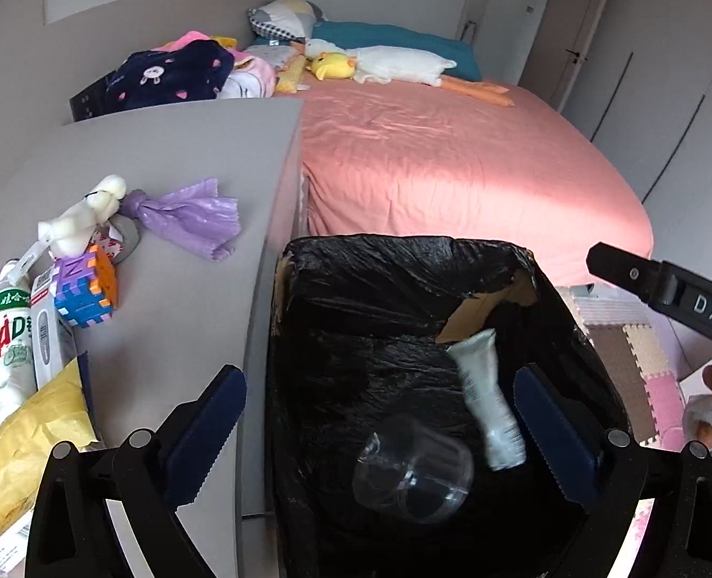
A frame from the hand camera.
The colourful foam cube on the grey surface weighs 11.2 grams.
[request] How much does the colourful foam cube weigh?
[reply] 11.2 grams
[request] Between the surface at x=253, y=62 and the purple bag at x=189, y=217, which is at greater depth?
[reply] Looks like the surface at x=253, y=62.
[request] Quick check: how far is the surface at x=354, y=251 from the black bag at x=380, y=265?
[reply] Around 1.5 inches, point to point.
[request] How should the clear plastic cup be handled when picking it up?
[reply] Grip it gently by its sides so the thin plastic doesn't get crushed.
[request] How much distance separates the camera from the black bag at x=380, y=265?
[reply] 15.1 inches, roughly.
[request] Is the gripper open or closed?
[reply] Open
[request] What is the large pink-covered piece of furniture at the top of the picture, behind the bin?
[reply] A bed
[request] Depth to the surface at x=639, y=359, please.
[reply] About 43.1 inches.
